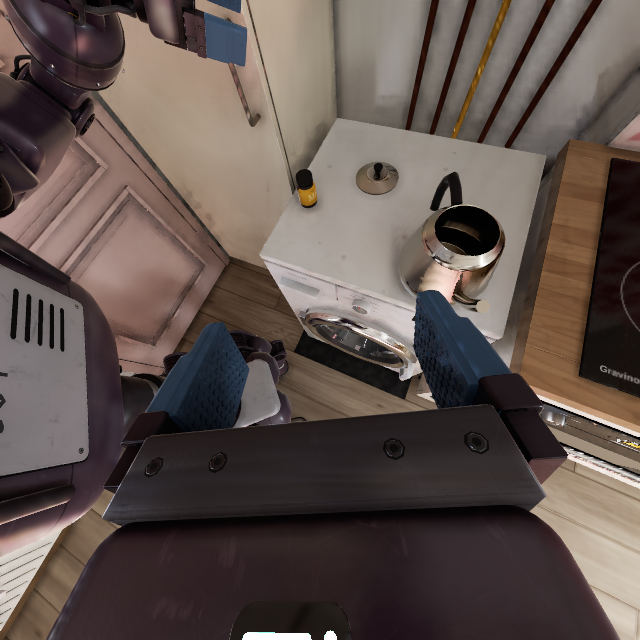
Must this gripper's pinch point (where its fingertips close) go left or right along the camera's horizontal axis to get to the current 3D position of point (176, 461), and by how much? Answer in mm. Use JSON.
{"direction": "left", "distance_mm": 38}

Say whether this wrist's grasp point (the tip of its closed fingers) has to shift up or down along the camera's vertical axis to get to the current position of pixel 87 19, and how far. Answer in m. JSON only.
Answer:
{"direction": "up", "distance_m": 0.403}

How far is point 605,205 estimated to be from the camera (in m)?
0.515

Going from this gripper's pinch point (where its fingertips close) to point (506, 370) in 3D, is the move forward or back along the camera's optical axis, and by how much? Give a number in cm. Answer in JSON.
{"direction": "back", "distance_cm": 5.7}

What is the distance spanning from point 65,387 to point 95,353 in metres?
0.070

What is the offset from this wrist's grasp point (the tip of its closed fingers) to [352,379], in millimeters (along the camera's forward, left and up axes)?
(1214, -176, -316)

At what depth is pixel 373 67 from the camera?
2.450ft

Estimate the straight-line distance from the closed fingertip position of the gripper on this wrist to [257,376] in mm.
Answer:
723

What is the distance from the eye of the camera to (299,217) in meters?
0.667

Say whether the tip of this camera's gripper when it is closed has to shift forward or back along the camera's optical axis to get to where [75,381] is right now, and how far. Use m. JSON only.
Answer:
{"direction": "forward", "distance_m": 0.152}

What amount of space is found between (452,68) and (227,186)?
2.530ft

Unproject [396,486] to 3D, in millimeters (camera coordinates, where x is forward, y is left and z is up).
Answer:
(51, -16, -34)

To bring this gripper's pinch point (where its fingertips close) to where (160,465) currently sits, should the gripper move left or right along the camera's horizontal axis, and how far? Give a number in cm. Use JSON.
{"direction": "left", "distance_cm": 4.2}

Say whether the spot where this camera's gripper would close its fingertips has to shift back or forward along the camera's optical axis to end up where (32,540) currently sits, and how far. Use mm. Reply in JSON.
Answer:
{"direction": "forward", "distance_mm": 91}

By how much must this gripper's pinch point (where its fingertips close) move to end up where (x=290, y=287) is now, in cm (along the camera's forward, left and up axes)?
(56.4, 8.4, 10.0)

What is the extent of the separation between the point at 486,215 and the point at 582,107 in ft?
1.805

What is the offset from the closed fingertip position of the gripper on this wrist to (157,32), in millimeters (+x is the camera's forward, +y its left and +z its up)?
(181, 206, 371)

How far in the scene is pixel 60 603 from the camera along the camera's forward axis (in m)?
1.165

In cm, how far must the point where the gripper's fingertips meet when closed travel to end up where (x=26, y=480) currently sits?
29.3

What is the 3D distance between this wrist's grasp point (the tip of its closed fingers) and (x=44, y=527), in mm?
321
